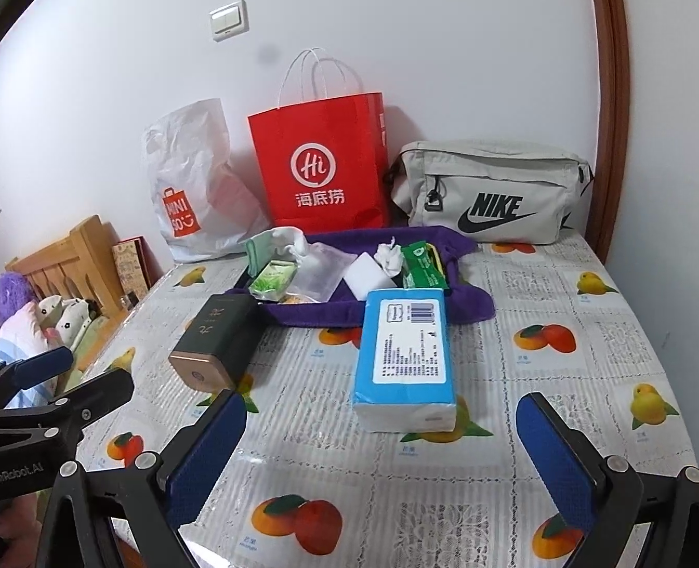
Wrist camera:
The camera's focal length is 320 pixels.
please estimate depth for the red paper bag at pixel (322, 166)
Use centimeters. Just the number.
55.0
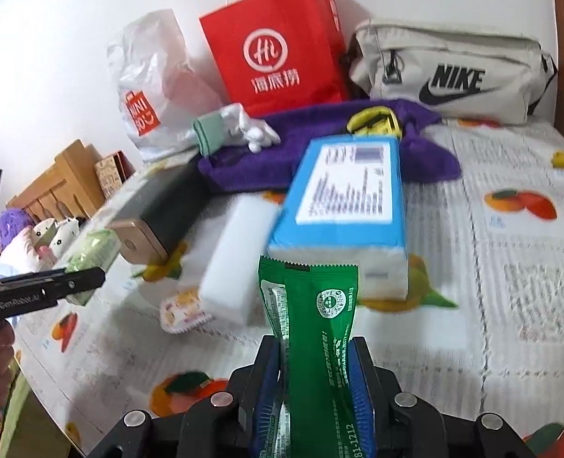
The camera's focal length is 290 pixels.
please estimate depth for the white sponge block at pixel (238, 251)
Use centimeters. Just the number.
18.3
